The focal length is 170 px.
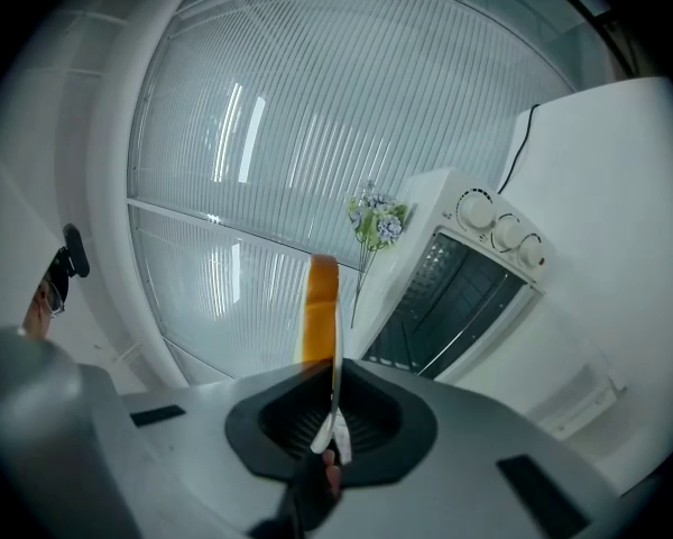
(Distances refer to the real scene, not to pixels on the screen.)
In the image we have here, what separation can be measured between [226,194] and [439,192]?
570 millimetres

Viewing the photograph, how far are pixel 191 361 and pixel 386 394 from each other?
1.613 m

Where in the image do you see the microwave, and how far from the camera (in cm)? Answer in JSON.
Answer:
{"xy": [454, 291], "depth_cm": 36.7}

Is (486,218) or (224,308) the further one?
(224,308)

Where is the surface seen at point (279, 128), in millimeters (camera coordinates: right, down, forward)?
(-150, -380, 370)

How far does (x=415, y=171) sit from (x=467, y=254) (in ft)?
0.802

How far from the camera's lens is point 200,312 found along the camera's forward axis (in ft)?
2.308

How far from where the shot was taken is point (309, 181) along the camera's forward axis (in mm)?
423

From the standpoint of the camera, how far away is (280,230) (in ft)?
1.598

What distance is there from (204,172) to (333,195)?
0.446 metres

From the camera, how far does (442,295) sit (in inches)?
16.33

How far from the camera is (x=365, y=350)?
0.287 metres

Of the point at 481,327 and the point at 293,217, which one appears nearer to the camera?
the point at 481,327

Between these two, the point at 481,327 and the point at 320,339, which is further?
the point at 481,327

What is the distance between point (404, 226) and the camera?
0.809ft

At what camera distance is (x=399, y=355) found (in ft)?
1.246

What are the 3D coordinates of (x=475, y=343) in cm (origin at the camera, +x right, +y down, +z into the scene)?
(26.6, 13.9, 25.6)

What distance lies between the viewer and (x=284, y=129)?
1.215 ft
